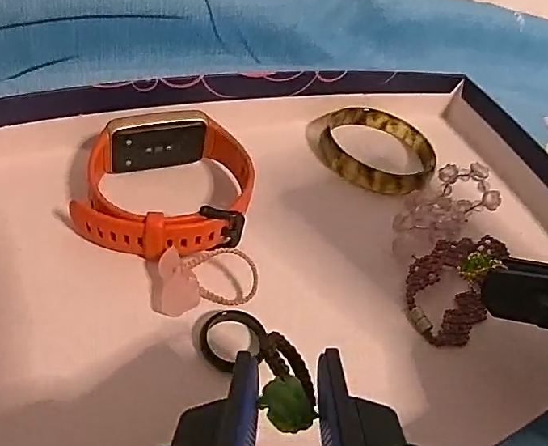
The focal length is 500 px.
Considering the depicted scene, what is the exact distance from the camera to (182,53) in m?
0.299

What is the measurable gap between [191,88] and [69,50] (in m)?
0.110

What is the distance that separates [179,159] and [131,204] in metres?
0.031

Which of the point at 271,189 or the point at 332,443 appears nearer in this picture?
the point at 332,443

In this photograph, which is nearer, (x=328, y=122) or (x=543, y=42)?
(x=328, y=122)

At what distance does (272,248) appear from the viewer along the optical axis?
0.191 m

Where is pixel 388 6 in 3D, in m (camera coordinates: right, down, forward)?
(0.086, -0.164, 0.346)

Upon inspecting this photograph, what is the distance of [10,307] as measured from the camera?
148 mm

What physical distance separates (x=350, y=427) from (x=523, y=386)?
11.6 cm

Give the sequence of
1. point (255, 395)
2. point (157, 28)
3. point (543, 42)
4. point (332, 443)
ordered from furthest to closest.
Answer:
point (543, 42) > point (157, 28) > point (255, 395) > point (332, 443)

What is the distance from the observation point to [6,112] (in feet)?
0.606

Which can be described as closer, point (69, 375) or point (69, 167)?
point (69, 375)

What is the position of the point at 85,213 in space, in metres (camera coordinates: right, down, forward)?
(-0.066, -0.004, 0.166)

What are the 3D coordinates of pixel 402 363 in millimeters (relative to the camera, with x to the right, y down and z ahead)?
(45, 49, 167)

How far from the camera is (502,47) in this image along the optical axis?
407 millimetres

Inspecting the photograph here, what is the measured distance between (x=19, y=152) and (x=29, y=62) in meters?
0.106

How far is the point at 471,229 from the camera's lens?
0.224 m

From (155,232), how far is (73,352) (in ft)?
0.161

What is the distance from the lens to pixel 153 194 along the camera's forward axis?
19.7 centimetres

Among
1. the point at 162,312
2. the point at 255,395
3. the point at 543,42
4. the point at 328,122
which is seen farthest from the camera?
the point at 543,42

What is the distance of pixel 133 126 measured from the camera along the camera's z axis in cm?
19.0

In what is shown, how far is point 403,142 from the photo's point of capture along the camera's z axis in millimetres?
262

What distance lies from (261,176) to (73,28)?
0.156 meters
